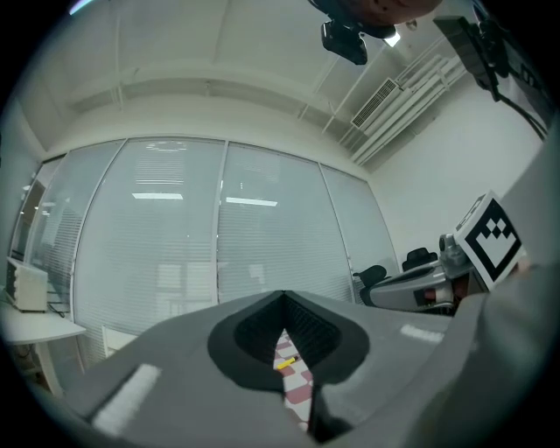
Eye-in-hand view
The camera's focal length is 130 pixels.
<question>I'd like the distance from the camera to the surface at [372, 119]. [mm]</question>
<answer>1385 millimeters</answer>
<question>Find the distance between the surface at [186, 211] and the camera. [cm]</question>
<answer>71.9 centimeters</answer>
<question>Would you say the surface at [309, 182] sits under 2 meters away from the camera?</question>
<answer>Yes</answer>
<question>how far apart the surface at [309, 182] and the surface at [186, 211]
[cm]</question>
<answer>106.5 centimeters</answer>
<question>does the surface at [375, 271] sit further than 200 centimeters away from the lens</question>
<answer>No</answer>
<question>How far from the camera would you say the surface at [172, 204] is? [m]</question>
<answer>0.695 meters</answer>
